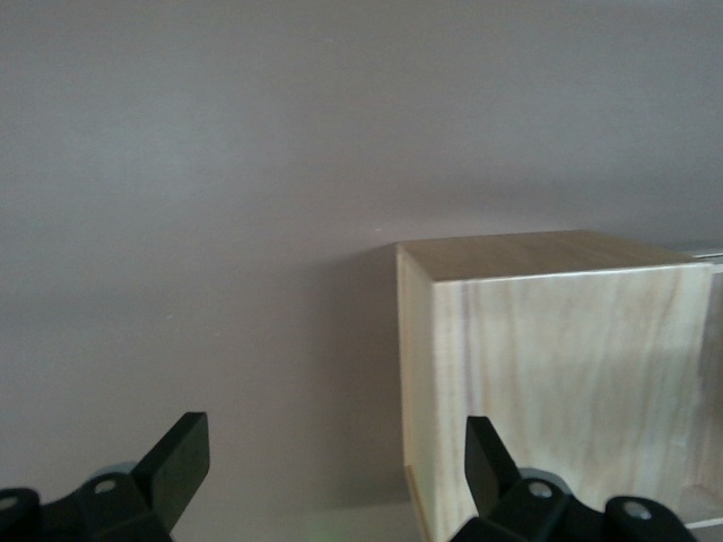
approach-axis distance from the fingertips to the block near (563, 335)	23.3cm
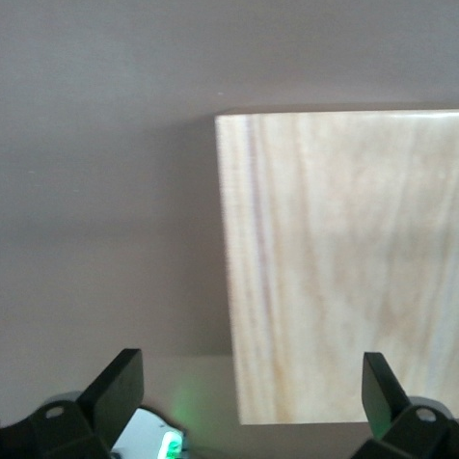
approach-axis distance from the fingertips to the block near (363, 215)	18.4cm
